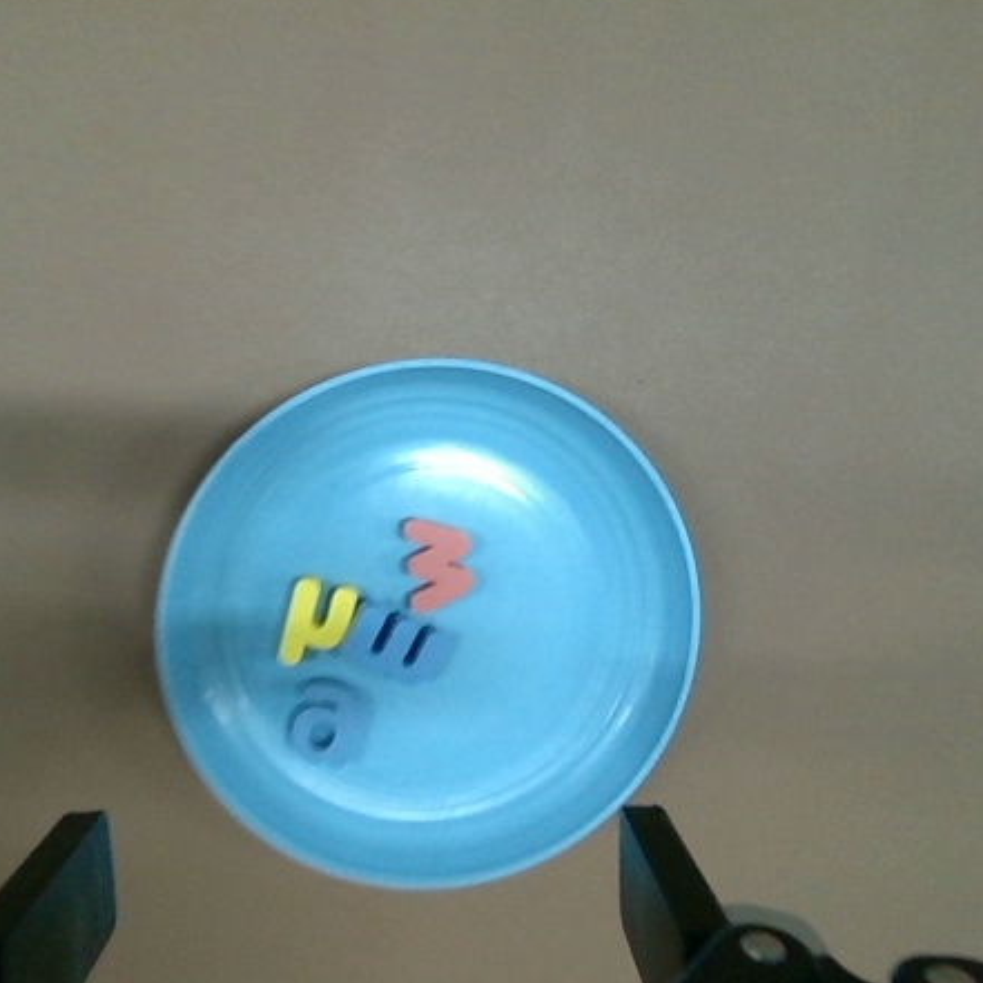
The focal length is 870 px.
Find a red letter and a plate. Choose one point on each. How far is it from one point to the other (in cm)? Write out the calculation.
Red letter: at (440, 558), depth ≈ 32.6 cm
Plate: at (565, 703), depth ≈ 33.7 cm
Offset across the image ≈ 7.6 cm
Depth offset = 33.7 − 32.6 = 1.1 cm
Total distance = √(offset across the image² + depth offset²) = √(7.6² + 1.1²) = 7.7 cm
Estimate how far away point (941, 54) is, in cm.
32.2
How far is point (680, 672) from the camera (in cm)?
32.0
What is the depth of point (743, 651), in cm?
34.8
